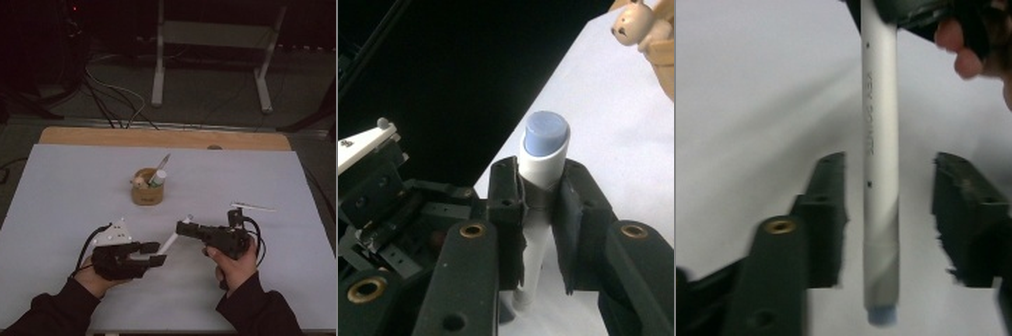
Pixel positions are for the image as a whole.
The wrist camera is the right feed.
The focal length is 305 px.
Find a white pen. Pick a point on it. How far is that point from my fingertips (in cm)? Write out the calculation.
Where the fingertips would meet: at (888, 188), depth ≈ 11.4 cm
White pen: at (879, 174), depth ≈ 10.6 cm
Ahead = object depth − fingertip depth = 10.6 − 11.4 = -0.8 cm
Right of the fingertips ≈ -0.4 cm
Down from the fingertips ≈ -0.5 cm
Straight-line distance = √(ahead² + right² + down²) = √((-0.8)² + (-0.4)² + (-0.5)²) = 1.0 cm
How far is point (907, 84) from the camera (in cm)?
36.1
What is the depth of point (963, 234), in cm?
7.8
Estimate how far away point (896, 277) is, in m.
0.10
